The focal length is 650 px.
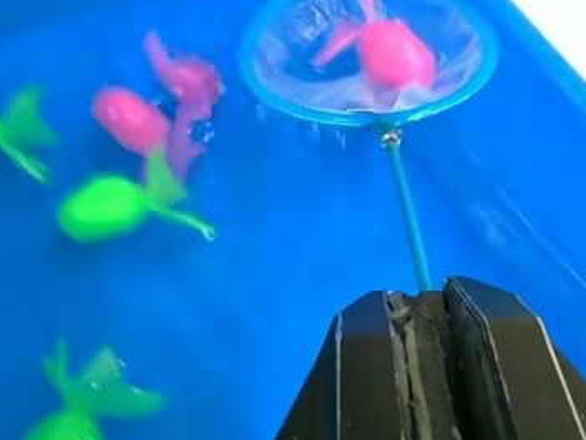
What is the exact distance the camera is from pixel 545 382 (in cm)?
6.2

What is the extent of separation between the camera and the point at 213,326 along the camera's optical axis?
189 mm

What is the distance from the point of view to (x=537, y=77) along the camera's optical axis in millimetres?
188

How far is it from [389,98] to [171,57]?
91mm

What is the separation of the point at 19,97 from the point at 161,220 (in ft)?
0.195

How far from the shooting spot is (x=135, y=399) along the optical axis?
0.171 meters

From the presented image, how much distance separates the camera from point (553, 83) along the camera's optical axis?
0.607ft

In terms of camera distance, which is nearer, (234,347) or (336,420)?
(336,420)

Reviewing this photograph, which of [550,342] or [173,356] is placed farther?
[173,356]

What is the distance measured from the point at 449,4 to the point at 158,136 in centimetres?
9.7

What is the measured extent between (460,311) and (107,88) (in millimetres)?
177

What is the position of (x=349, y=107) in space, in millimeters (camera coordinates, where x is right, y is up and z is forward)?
(15, 30, 179)

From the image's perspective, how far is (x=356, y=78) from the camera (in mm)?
185

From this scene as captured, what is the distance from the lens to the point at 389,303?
3.24 inches

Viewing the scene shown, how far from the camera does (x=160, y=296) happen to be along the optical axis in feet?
0.626

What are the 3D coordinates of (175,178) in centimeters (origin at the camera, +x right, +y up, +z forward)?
(-3.6, 1.2, 21.0)

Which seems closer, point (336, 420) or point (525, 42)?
point (336, 420)

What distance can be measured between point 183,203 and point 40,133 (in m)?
0.048

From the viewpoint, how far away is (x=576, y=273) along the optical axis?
19.5cm

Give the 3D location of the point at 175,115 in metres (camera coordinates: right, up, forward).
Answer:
(-0.038, 0.033, 0.222)

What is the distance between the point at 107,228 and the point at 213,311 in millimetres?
38
